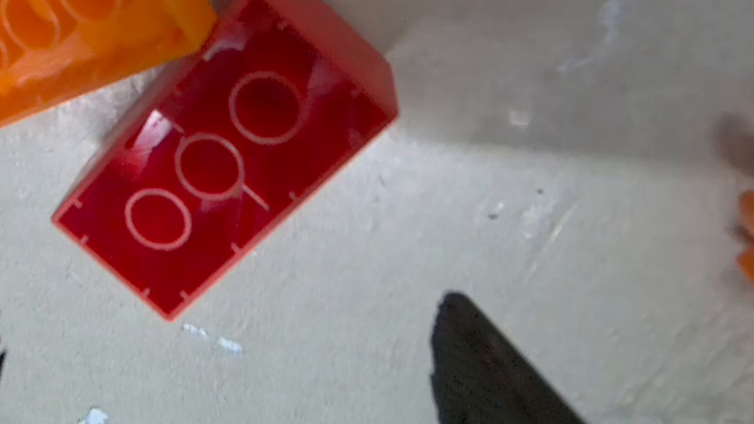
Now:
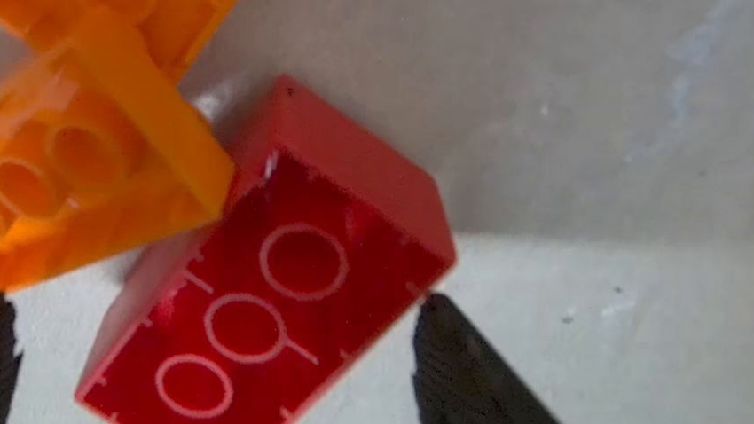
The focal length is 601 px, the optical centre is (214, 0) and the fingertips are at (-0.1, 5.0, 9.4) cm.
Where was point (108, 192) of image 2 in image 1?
[106, 28]
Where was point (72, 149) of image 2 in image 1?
out of view
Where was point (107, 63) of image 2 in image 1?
out of view
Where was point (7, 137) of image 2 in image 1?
out of view
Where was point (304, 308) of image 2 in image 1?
[262, 152]
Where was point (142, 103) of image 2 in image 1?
out of view
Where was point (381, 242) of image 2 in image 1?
[336, 95]
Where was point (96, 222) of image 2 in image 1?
[90, 59]
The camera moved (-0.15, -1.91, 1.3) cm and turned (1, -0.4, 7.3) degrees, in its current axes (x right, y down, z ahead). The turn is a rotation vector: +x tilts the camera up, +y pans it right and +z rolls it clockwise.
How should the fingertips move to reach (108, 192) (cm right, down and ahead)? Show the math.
In image 1: (106, 28)
Lens distortion: small
Without the rotation = (106, 28) rotated by (-1, 0.4, -7.3) degrees = (115, 52)
Parallax in y = 52 - 192 = -140 px
Pixels from centre = 52 - 0 = 52 px
Depth = (focal length × move down - pixels from centre × move ahead) / parallax = (601 × (-1.91) - 52 × 1.3) / (-140) = (-1147.91 - 67.6) / (-140) = -1215.51 / (-140) = 8.7 cm
Right of the camera ≈ -1.5 cm
Down from the camera ≈ 2.6 cm
Offset = (right, down, depth) - fingertips = (-1.5, 2.6, 8.7) - (-0.1, 5.0, 9.4) = (-1.4, -2.4, -0.7) cm
Between the fingers? no
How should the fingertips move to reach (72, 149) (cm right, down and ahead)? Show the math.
In image 1: out of view, so can't triangulate
Depth ≈ 9.3 cm
Right of the camera ≈ -2.2 cm
Down from the camera ≈ 2.1 cm
Offset = (right, down, depth) - fingertips = (-2.2, 2.1, 9.3) - (-0.1, 5.0, 9.4) = (-2.1, -2.9, -0.1) cm
Between the fingers? no
